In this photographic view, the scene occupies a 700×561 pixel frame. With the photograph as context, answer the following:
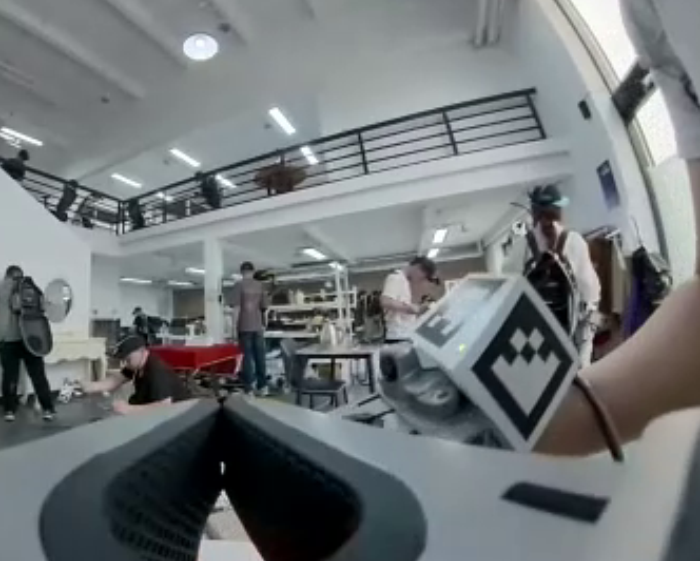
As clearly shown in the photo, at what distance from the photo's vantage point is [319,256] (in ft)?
22.908

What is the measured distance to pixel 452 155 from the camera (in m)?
4.412

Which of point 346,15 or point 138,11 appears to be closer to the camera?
point 138,11

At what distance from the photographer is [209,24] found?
4129 mm

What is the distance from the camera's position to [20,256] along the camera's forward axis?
7.295 ft

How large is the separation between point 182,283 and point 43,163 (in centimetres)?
500.3

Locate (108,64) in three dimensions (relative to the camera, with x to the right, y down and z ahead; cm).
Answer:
(-417.6, -417.3, 393.9)

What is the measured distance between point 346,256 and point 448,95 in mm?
3945

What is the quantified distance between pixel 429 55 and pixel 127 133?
6316mm

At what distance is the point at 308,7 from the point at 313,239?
425.9cm

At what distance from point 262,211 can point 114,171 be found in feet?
16.294

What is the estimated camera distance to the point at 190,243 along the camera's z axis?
510.0cm

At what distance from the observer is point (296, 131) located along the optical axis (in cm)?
703.6

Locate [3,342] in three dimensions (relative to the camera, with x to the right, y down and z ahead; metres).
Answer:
(-3.321, 0.772, 1.893)

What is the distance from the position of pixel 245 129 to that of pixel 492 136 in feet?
16.303

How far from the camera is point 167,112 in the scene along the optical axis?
5.329 meters

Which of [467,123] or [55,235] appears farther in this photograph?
[467,123]

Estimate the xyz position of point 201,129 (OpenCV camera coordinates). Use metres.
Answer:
(-3.074, -3.379, 5.978)

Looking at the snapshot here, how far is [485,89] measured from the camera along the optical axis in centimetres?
445.7

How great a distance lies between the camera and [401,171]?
436.7cm

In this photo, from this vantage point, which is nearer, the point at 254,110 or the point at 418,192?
the point at 418,192
